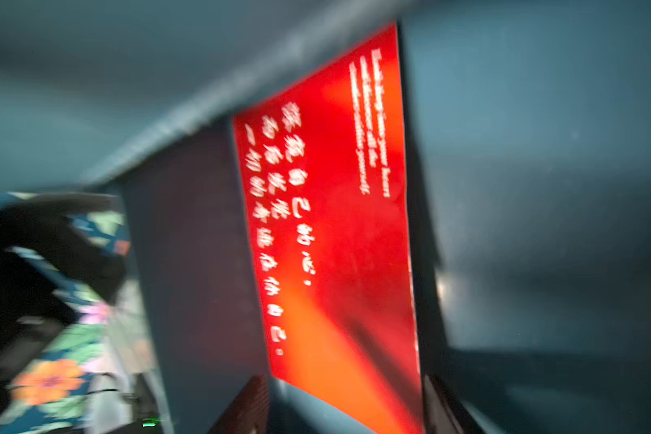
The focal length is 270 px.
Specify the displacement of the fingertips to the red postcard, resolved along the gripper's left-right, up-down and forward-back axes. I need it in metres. right by 0.000; up by 0.033; forward by 0.035
